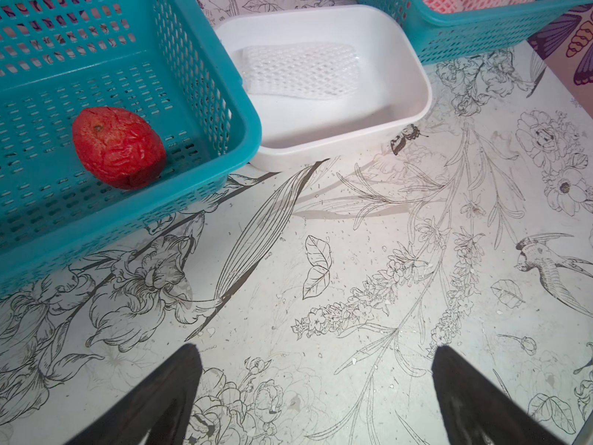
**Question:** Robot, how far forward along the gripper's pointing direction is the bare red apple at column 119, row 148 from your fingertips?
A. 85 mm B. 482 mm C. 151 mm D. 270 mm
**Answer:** C

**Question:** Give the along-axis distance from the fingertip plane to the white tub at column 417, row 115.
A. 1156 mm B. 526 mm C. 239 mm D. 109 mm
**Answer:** C

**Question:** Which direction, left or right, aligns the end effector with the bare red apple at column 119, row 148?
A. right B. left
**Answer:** B

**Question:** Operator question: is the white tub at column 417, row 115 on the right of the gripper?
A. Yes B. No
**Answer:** A

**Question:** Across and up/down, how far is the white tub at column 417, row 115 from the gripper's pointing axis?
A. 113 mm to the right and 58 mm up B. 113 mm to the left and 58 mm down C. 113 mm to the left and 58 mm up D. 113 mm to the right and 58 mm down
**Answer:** A

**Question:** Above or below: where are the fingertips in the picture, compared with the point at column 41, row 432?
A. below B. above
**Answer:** B

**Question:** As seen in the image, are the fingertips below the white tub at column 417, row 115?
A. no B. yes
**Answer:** B

